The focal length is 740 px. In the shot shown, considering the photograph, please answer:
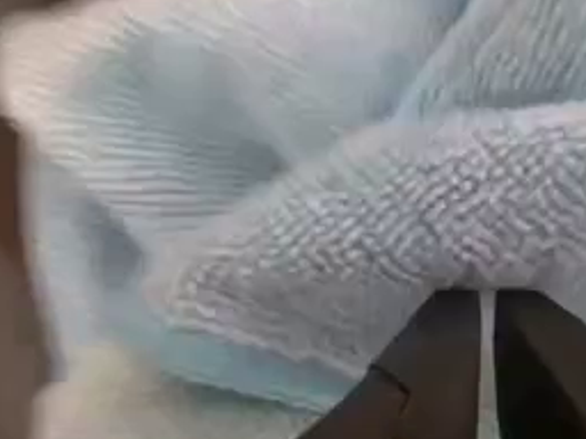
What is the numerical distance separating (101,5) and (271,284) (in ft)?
0.193

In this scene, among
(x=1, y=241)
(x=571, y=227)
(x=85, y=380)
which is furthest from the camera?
(x=1, y=241)

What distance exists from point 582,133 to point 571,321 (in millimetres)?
24

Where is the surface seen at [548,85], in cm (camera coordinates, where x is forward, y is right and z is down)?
(9.7, 3.5, -1.8)

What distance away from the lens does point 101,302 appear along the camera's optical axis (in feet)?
0.449

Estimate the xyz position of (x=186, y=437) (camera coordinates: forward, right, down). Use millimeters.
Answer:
(111, -14, 31)

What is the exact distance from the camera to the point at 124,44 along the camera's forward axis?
12.7 cm

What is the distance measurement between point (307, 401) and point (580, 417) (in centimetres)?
5.2

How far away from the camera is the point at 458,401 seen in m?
0.067

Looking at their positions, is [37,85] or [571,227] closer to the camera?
[571,227]

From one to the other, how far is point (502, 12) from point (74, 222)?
8.4 centimetres

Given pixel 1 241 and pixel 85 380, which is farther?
pixel 1 241

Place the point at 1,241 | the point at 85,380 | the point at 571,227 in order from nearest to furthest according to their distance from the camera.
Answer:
the point at 571,227
the point at 85,380
the point at 1,241

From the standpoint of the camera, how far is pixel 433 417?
0.212 feet

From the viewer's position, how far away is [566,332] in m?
0.081

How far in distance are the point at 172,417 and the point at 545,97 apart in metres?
0.070

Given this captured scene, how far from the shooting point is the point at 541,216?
0.094 m

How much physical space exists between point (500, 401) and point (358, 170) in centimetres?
3.5

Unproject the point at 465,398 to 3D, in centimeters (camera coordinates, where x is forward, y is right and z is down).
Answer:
(6.8, 1.6, 1.7)

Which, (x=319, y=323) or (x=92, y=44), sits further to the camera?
(x=92, y=44)

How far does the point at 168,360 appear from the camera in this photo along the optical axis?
112mm

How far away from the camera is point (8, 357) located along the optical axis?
0.206 m

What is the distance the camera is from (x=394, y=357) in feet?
0.254
